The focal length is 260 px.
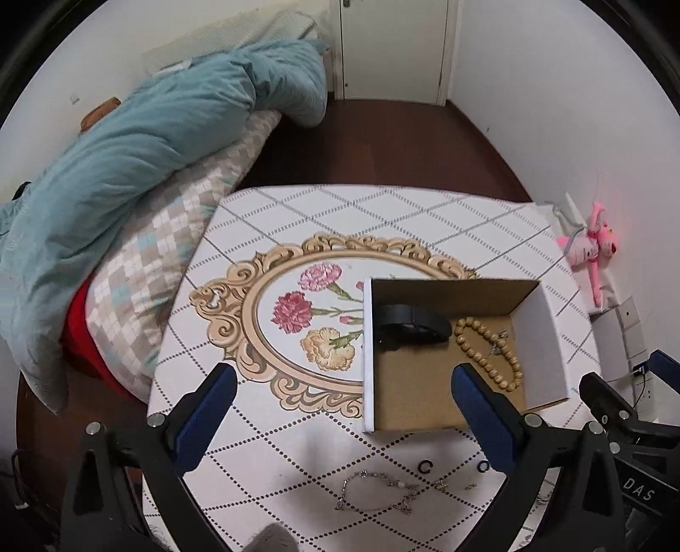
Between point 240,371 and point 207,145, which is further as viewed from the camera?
point 207,145

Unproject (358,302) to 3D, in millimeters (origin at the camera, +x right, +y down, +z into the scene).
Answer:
(17, 14, 273)

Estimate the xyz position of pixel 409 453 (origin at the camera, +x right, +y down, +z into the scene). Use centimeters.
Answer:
(5.9, 14.6, 19.2)

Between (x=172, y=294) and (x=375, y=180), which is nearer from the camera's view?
(x=172, y=294)

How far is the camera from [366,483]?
0.179 meters

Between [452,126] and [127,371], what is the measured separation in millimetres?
2034

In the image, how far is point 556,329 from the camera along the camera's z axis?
0.172 meters

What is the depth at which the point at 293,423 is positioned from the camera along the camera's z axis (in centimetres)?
21.0

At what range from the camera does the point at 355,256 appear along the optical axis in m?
0.305

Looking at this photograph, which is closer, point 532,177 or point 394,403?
point 394,403

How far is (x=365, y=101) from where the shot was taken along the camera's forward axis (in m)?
1.683

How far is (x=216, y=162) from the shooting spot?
1.385 feet

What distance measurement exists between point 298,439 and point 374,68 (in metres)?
2.232

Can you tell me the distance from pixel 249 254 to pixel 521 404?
0.359 metres

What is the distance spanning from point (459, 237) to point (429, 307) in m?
0.142

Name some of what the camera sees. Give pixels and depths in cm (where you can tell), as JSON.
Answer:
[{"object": "black band", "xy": [415, 325]}, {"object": "open cardboard box", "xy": [548, 340], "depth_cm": 18.1}, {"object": "wooden bead bracelet", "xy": [489, 353]}, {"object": "teal duvet", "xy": [149, 140], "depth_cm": 26.6}, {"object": "table", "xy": [383, 212], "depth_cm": 34.2}, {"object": "thin silver chain", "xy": [378, 493]}]

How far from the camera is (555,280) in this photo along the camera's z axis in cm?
27.8

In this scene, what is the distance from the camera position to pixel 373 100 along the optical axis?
1.696m
